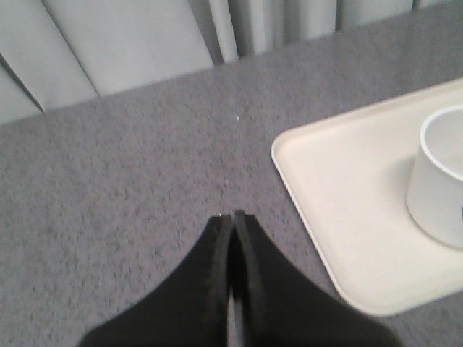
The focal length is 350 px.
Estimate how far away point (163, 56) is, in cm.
55.6
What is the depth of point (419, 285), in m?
0.296
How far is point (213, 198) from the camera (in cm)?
39.7
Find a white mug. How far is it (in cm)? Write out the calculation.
Position in the image: (435, 196)
Endpoints: (435, 113), (435, 238)
Apparent span = 238 − 113 = 125 px
Actual span ≈ 11.0 cm
Depth = focal length × actual span ÷ apparent span = 350 × 11.0 ÷ 125 = 30.8 cm
